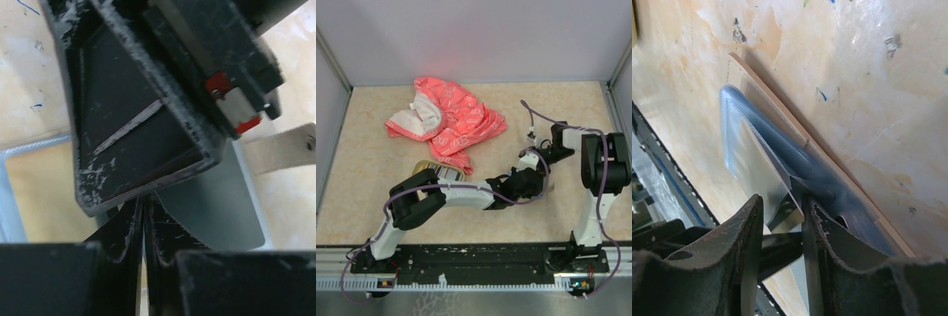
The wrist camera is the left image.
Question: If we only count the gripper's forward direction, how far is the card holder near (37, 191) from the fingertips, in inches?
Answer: 0.2 inches.

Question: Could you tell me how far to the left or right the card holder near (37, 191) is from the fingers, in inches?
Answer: Left 2.3 inches.

